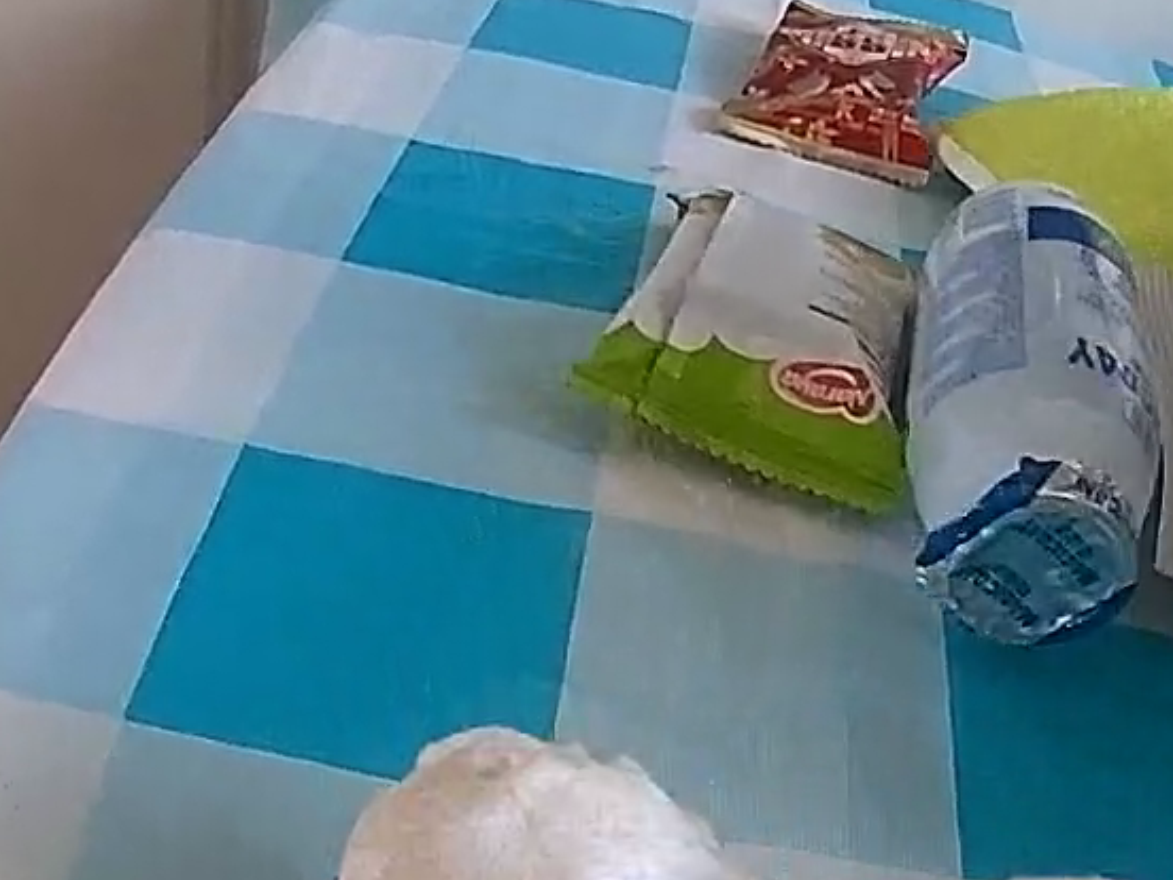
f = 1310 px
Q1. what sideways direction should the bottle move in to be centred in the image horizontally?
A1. left

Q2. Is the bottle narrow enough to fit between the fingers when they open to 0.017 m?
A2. Nope.

